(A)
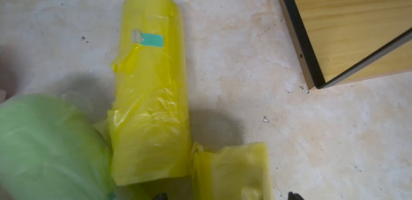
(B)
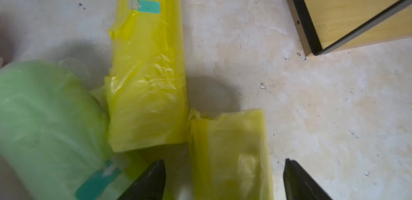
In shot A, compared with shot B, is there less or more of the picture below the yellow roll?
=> less
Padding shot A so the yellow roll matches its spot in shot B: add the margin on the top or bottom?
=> bottom
